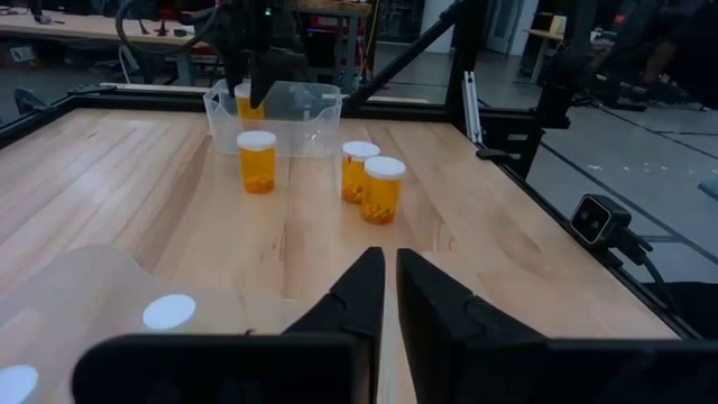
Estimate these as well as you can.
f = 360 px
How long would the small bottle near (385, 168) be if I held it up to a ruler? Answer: Approximately 7.7 cm.
